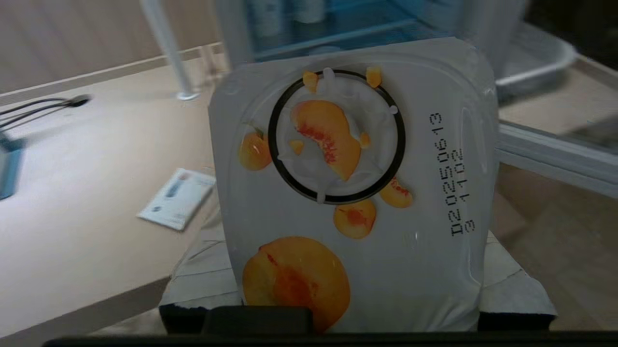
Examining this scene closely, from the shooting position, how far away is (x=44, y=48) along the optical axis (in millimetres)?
805

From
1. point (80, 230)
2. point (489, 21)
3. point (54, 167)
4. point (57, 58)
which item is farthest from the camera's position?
point (57, 58)

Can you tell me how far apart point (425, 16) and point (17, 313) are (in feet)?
2.553

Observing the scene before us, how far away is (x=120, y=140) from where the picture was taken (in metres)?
0.707

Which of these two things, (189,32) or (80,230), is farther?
(189,32)

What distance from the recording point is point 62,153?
69.3 centimetres

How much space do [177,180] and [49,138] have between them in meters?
0.391

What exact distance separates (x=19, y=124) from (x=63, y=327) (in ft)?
1.934

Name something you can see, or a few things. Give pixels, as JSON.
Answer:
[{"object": "cup", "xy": [352, 183]}]

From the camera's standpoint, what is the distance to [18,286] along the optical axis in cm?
48.8

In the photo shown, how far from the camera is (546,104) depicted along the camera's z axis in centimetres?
68.5

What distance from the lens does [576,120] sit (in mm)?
648

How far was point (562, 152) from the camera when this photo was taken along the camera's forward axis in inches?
19.61

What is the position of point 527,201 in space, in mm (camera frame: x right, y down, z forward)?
(721, 89, 1037)

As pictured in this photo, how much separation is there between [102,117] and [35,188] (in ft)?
0.737

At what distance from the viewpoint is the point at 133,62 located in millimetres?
905

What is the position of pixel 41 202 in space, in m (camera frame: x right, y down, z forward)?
(-0.514, 0.053, 0.601)

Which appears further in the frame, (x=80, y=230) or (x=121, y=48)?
(x=121, y=48)
